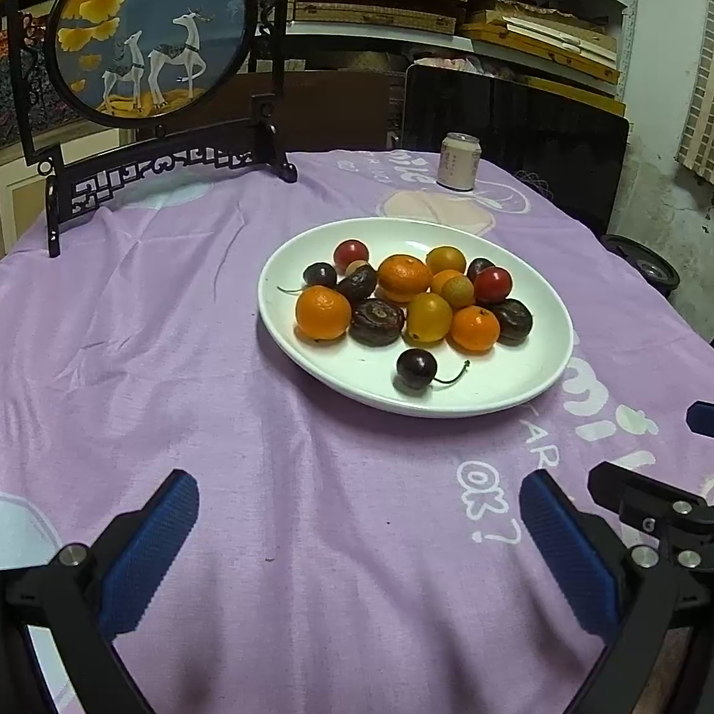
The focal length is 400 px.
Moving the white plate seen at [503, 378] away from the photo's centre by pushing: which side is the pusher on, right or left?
left
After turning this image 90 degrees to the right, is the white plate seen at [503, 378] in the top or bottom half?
bottom
